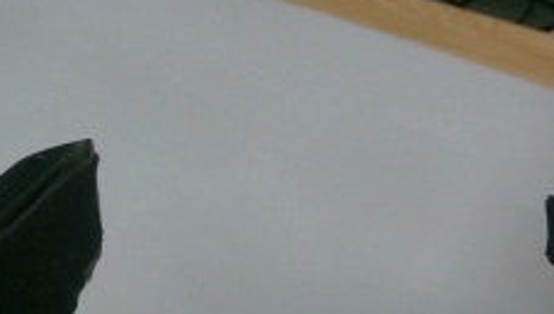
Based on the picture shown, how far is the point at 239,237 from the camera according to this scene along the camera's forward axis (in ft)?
0.91

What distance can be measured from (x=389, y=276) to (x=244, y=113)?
0.15 metres

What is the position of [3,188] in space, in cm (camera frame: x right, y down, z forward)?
(-3.8, 0.4, 7.3)

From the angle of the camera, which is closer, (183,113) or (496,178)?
(496,178)

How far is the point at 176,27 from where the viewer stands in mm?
430

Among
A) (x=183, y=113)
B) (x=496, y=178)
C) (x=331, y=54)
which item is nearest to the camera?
(x=496, y=178)

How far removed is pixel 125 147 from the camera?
333mm

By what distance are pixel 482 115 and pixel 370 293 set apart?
0.481ft

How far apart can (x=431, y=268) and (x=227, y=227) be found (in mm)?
105

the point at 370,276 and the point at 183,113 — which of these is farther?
the point at 183,113

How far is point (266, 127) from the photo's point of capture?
0.34 meters

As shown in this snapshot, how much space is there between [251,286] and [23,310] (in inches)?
7.70

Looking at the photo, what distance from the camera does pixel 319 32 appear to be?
409mm

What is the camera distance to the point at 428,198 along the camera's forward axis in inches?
11.30

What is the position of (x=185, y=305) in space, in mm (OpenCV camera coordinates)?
(-43, 70, 253)

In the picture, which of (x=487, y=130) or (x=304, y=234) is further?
(x=487, y=130)

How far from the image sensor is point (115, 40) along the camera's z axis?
42.4cm

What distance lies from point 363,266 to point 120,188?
0.479 ft

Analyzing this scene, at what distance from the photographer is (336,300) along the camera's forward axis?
0.25 meters

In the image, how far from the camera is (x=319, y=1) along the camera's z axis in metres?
0.48

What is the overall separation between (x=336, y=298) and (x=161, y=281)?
0.282 ft

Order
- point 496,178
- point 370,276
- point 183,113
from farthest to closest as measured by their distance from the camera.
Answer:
point 183,113 → point 496,178 → point 370,276

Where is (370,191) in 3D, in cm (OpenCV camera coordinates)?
(5.2, 1.9, 29.4)
